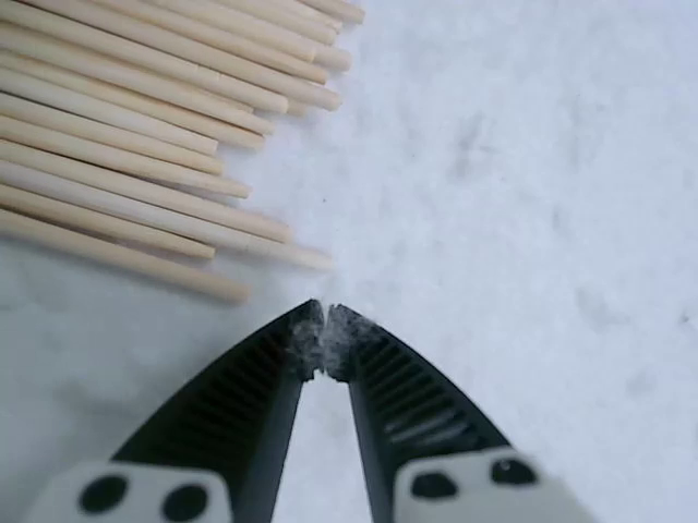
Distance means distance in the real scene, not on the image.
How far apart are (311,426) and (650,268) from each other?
140 millimetres

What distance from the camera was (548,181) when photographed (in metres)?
0.18

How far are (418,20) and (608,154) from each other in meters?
0.09

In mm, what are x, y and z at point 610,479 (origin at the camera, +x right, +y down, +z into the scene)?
(86, 75, 170)

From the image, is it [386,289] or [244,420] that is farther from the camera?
[386,289]

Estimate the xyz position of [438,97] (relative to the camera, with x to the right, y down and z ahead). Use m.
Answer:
(0.028, -0.058, 0.173)

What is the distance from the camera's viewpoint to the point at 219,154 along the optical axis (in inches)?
5.86

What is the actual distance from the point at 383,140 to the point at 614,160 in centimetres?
9.4

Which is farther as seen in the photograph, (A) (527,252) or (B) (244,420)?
(A) (527,252)

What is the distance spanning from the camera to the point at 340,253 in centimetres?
15.5

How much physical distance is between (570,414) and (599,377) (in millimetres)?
18

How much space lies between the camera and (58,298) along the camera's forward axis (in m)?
0.13

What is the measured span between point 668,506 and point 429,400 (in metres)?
0.14

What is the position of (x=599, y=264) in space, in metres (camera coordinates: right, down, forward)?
(0.088, 0.001, 0.182)

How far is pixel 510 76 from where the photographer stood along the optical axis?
183 mm

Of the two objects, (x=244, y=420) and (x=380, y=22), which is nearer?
(x=244, y=420)

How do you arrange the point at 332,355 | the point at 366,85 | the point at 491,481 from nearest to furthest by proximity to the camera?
the point at 491,481, the point at 332,355, the point at 366,85

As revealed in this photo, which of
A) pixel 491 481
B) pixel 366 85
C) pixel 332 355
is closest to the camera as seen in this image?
pixel 491 481

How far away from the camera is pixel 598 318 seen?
0.18m

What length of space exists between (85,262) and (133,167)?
0.095ft

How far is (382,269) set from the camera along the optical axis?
6.22 inches

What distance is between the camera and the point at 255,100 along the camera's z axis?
0.489 feet

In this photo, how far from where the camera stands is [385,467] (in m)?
0.08
